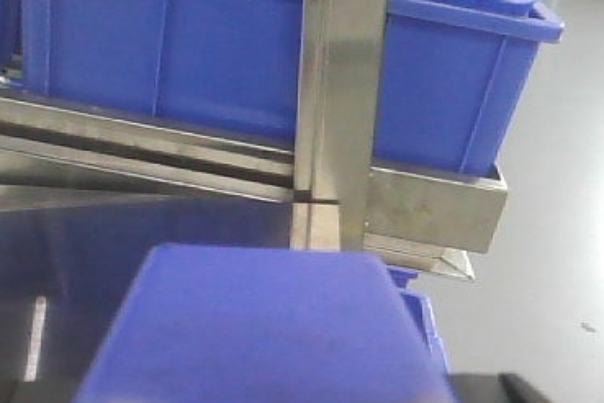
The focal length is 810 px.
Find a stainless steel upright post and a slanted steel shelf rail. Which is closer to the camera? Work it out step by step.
Stainless steel upright post: pixel (342, 41), depth ≈ 63.9 cm
Slanted steel shelf rail: pixel (63, 133), depth ≈ 73.4 cm
Comparison: 63.9 < 73.4
Closer to the camera: stainless steel upright post
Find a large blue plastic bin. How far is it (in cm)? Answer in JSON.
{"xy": [226, 23], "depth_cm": 70.8}
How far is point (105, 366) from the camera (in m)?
0.086
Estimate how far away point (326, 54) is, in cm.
64.7
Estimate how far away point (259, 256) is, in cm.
12.1
